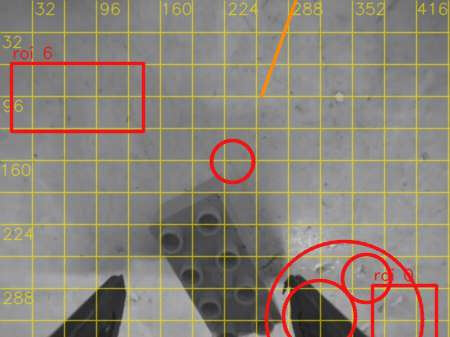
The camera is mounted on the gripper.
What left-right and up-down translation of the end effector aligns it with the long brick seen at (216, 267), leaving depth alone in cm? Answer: right 0.7 cm and up 2.0 cm
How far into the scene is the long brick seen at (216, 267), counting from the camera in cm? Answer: 7.8 cm
